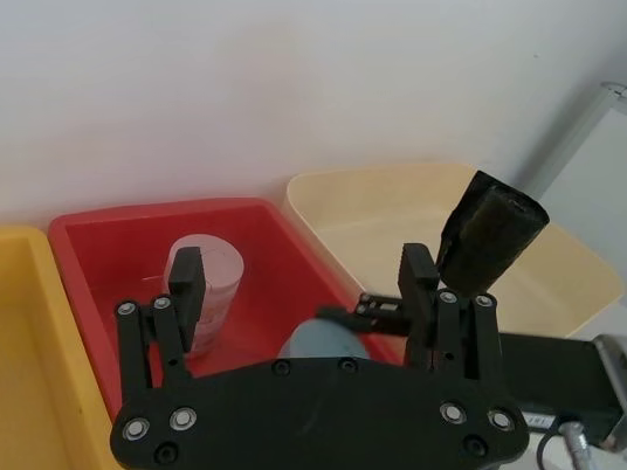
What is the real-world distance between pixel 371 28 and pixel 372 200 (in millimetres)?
224

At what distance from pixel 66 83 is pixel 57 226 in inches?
4.03

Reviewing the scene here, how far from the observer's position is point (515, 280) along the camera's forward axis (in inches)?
25.62

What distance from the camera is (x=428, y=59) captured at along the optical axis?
0.499 meters

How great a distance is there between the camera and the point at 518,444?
10.4 cm

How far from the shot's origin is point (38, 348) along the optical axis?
0.993 ft

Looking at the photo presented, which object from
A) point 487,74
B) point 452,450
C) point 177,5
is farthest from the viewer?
point 487,74

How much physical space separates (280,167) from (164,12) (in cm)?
19.6

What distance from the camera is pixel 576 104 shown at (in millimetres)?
886

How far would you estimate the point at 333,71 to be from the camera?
41.2 cm

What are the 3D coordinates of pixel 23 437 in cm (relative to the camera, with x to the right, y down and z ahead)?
(-16.9, 11.8, 26.0)

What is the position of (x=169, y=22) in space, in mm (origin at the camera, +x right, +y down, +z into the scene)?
(-90, -132, 276)

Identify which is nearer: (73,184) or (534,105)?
(73,184)

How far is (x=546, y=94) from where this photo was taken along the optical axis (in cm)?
76.3

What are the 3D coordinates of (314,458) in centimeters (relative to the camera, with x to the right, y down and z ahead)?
(0.0, 4.7, 9.8)

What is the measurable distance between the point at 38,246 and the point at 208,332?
130 mm

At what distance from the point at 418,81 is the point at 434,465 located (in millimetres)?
479

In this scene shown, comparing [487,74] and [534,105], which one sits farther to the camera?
[534,105]

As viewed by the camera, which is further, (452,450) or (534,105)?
(534,105)

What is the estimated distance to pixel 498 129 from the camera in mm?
731

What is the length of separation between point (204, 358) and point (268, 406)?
0.264 m

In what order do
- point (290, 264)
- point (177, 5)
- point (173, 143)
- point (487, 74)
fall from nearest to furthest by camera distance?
1. point (177, 5)
2. point (173, 143)
3. point (290, 264)
4. point (487, 74)

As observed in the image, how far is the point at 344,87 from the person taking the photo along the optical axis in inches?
17.09
